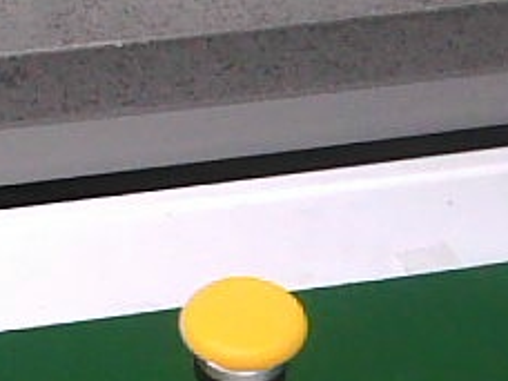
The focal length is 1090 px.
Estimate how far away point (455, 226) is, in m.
0.58
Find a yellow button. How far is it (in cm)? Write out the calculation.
Position in the image: (243, 321)
Edge pixels: (181, 324), (306, 324)
Apparent size = 306 - 181 = 125 px
Physical size ≈ 3.6 cm
Depth = focal length · physical size / apparent size = 1090 · 3.6 / 125 = 31.4 cm
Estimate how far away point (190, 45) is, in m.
0.54
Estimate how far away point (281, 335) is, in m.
0.31
